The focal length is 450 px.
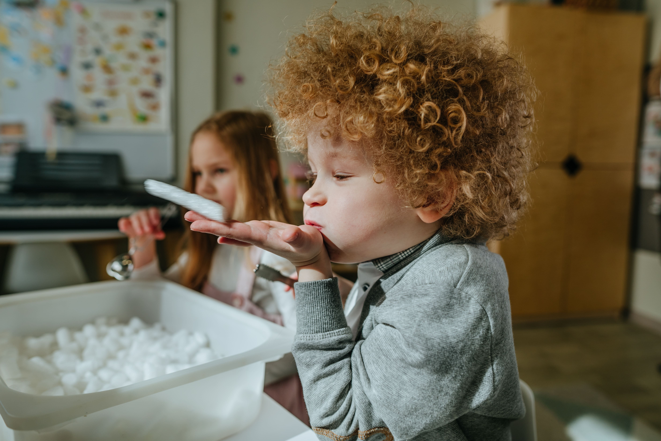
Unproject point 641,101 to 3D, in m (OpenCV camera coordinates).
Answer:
(1.85, -0.71, 2.67)

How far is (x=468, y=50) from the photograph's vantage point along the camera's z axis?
0.49 meters

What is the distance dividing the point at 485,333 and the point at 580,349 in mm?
2185

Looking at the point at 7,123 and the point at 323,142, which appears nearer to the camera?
the point at 323,142

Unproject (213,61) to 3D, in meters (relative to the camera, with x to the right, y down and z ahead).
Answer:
(-0.63, -0.86, 2.43)

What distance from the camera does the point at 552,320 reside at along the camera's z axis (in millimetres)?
2648

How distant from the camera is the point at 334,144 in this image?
49 cm

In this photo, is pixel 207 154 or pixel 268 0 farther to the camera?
pixel 268 0

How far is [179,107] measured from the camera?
8.07ft

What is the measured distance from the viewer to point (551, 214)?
2561 mm

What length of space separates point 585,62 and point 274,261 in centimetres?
250

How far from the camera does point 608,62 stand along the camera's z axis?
8.40 feet

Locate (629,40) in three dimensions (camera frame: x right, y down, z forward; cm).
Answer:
(172, -103, 259)

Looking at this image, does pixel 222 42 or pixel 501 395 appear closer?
pixel 501 395

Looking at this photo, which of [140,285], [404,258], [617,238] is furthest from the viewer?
[617,238]

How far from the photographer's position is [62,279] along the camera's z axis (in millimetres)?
1541

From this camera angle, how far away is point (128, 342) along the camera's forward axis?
28.9 inches

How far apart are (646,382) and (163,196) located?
2.27 m

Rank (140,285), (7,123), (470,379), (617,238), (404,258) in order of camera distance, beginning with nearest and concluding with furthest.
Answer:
(470,379) < (404,258) < (140,285) < (7,123) < (617,238)

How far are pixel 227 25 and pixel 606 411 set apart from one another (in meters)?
2.43

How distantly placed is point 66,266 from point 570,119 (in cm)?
258

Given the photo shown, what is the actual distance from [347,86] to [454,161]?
139mm

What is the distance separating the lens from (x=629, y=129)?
2.67m
